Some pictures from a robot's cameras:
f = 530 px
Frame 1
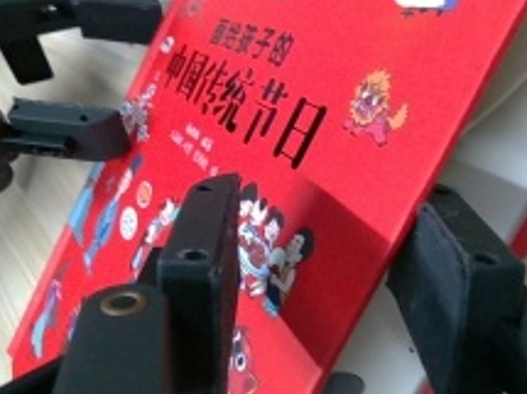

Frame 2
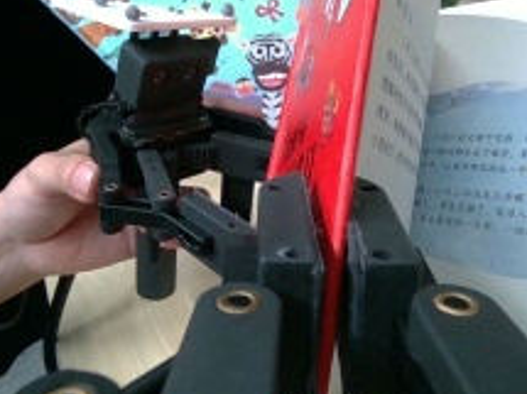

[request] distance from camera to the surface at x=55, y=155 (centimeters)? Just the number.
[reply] 28.8
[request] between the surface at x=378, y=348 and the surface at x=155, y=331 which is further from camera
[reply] surface at x=155, y=331
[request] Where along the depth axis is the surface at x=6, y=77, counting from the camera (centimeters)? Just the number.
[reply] 84.4
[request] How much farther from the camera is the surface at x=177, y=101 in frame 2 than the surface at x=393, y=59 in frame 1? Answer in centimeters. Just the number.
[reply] 19.4
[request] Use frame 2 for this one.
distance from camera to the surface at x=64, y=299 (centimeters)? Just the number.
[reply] 44.9
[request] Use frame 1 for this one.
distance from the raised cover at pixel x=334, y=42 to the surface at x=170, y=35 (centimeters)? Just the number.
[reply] 12.2
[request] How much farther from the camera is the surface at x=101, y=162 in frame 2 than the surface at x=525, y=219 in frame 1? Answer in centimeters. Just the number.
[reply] 11.6
